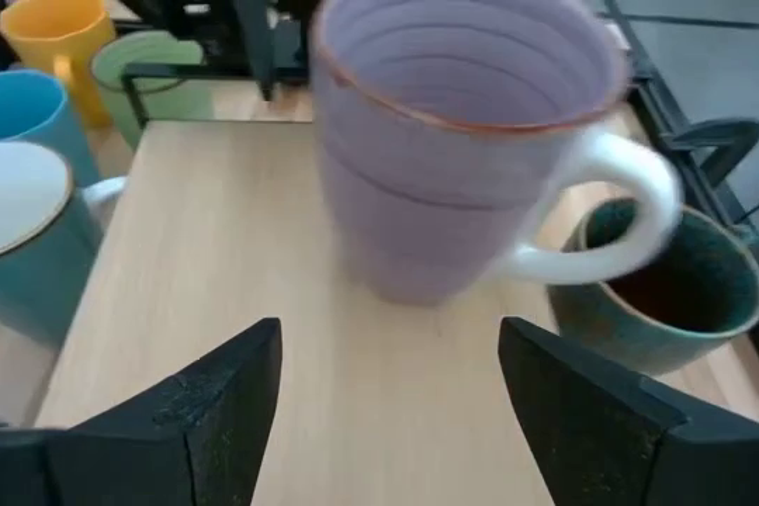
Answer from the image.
Suppose the handle at [101, 194] leans over sideways onto the lavender mug at [467, 86]. Which side of the handle at [101, 194] should be propped, right or left, camera's view? right
Using a heat-style depth colormap where near is light and far is dark, would the handle at [101, 194] or the lavender mug at [467, 86] be the darker patch? Answer the handle at [101, 194] or the lavender mug at [467, 86]. the handle
Sweeping your eyes across this photo in one direction, from which side, left or right, should you start so that the dark mug at [704, 295] is seen before the lavender mug at [467, 86]? right
If every pixel's x is replaced by image width minus x, does the handle at [101, 194] then sit to the right or left of the dark mug at [704, 295]? right
Scanning the photo from top to bottom, which of the lavender mug at [467, 86] or the handle at [101, 194] would you reach last? the handle
If this picture were rotated 90 degrees counterclockwise, which of the dark mug at [704, 295] or the lavender mug at [467, 86] would be further left? the lavender mug
